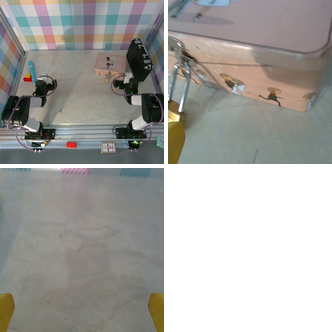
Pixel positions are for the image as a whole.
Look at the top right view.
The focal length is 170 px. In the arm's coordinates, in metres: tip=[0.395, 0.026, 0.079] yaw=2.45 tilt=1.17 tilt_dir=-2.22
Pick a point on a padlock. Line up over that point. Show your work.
Padlock: at (170, 112)
Where the gripper would land: (272, 157)
Offset right in the picture ≈ -0.094 m
Offset up in the picture ≈ 0.035 m
Picture right, in the arm's axes = (cos(yaw), sin(yaw)) = (cos(2.45), sin(2.45)) = (-0.770, 0.638)
Picture up, in the arm's axes = (-sin(yaw), cos(yaw)) = (-0.638, -0.770)
Move = offset right × picture right + offset up × picture up = -0.094 × (-0.770, 0.638) + 0.035 × (-0.638, -0.770) = (0.050, -0.087) m
Target = tip + move = (0.395, 0.026) + (0.050, -0.087) = (0.445, -0.061) m
Distance to move = √(0.050² + (-0.087)²) = 0.100 m
Lined up before the move (within 0.02 m)? 0.100 ≥ 0.02, so no
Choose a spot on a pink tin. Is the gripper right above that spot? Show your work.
Pink tin: at (269, 29)
Where the gripper would land: (272, 157)
Offset right in the picture ≈ 0.005 m
Offset up in the picture ≈ 0.064 m
Picture right, in the arm's axes = (cos(yaw), sin(yaw)) = (cos(2.45), sin(2.45)) = (-0.770, 0.638)
Picture up, in the arm's axes = (-sin(yaw), cos(yaw)) = (-0.638, -0.770)
Move = offset right × picture right + offset up × picture up = 0.005 × (-0.770, 0.638) + 0.064 × (-0.638, -0.770) = (-0.045, -0.046) m
Target = tip + move = (0.395, 0.026) + (-0.045, -0.046) = (0.350, -0.020) m
Distance to move = √((-0.045)² + (-0.046)²) = 0.064 m
Lined up (within 0.02 m)? 0.064 ≥ 0.02, so no
